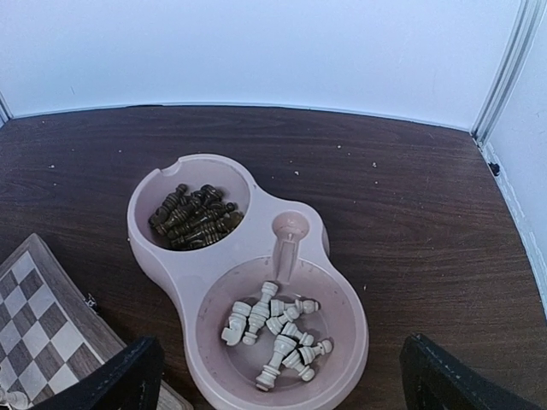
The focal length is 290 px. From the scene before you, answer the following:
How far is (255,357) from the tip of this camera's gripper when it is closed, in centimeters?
15.0

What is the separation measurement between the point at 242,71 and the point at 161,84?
0.536 ft

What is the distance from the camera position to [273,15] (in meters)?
0.393

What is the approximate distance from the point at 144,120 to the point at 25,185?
0.248 metres

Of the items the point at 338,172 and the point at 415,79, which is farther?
the point at 415,79

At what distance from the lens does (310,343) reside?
220 mm

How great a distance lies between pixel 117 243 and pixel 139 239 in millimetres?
82

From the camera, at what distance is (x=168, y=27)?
1.352 ft

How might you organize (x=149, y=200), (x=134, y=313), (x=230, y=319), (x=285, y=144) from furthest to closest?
(x=285, y=144)
(x=149, y=200)
(x=134, y=313)
(x=230, y=319)

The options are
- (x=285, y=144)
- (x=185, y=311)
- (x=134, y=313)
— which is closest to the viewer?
(x=185, y=311)

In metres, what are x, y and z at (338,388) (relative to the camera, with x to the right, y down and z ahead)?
(0.042, 0.129, 0.171)

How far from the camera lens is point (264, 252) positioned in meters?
0.243

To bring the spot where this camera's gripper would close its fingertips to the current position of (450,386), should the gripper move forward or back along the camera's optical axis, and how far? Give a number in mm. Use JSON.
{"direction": "back", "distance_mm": 31}

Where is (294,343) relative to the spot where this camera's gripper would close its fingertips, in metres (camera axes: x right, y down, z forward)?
(0.012, 0.061, 0.125)

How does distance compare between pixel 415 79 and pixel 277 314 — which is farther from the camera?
pixel 415 79

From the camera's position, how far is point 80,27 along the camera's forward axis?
1.310 ft

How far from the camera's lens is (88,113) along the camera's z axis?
0.499m

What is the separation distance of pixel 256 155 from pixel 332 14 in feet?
0.839

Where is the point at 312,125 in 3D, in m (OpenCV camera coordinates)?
(0.055, -0.124, 0.451)

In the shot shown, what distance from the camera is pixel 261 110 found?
1.574 feet

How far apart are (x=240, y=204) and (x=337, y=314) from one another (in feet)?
0.523

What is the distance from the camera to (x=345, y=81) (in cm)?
46.8

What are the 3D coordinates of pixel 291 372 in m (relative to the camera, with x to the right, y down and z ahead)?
(0.011, 0.138, 0.208)

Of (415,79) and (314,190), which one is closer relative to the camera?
(314,190)

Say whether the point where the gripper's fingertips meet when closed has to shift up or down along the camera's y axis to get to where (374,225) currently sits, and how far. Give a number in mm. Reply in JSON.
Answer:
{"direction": "up", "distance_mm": 27}

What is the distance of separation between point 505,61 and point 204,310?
0.599 metres

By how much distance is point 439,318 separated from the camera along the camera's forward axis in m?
0.248
